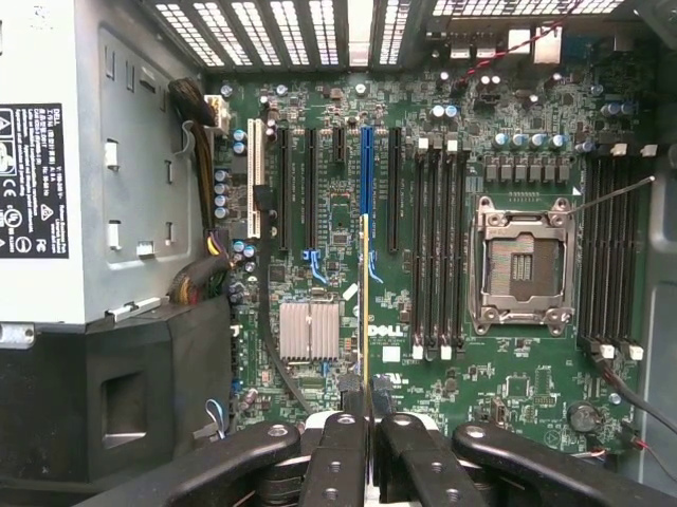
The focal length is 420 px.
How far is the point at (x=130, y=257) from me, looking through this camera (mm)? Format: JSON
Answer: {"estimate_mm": 217}
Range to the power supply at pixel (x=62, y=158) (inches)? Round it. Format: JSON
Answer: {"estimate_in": 7}
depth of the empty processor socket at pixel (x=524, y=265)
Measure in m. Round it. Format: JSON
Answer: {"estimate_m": 0.31}
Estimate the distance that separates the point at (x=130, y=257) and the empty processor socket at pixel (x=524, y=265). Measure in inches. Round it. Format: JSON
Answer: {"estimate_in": 10}
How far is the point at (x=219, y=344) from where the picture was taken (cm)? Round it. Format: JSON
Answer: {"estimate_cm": 28}
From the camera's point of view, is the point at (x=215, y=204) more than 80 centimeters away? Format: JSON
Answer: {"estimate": false}
